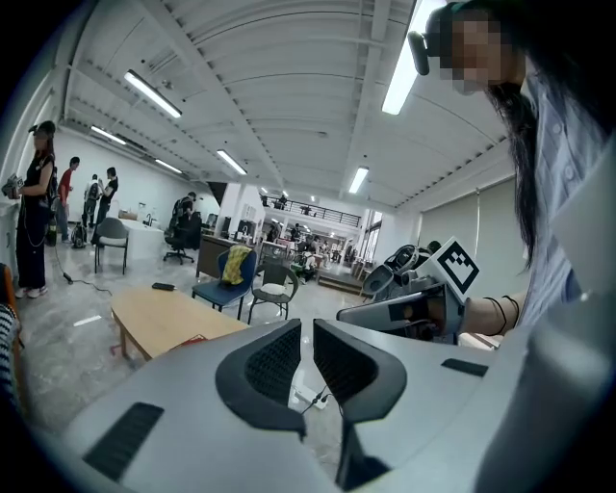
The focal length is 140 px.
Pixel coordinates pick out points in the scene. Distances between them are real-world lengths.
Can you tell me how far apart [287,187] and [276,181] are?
386mm

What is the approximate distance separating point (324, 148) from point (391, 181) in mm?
1613

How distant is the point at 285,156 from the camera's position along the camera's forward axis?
2.90 meters

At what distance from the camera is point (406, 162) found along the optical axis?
2.04 meters

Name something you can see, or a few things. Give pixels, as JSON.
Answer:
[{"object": "table", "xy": [163, 323]}]

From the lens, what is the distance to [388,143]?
181.2cm

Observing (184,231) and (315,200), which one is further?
(315,200)

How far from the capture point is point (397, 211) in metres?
3.69

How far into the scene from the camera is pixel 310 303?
2514 millimetres

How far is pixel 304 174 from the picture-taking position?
355.1cm

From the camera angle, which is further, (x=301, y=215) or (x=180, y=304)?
(x=301, y=215)

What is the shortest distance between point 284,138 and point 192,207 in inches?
101.93

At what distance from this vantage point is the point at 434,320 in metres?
0.13

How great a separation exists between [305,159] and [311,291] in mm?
2942

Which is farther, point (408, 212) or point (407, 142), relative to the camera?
point (408, 212)

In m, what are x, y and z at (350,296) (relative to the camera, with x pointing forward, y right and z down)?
(3.496, 1.082, 1.173)

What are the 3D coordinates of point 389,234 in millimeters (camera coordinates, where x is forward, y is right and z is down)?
(3870, 2353, -443)

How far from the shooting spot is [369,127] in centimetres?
162.7
